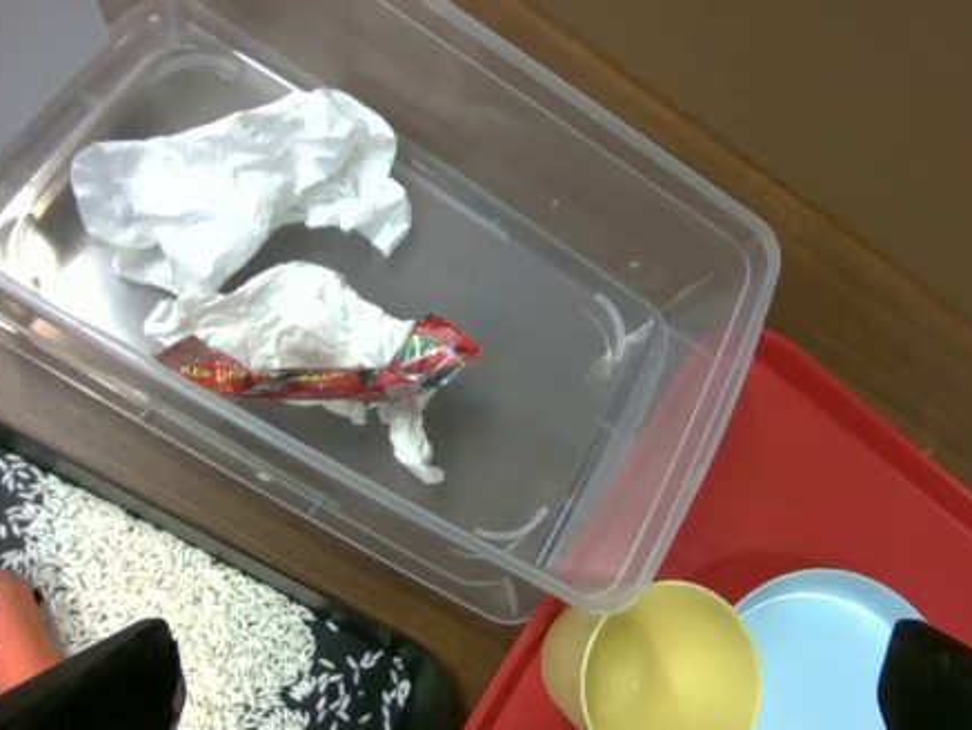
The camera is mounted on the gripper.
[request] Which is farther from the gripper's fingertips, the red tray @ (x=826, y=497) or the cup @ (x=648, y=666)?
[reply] red tray
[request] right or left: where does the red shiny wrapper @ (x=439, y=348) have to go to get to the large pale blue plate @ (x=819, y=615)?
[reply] right
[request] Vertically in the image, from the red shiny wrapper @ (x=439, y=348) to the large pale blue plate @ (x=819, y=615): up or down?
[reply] down
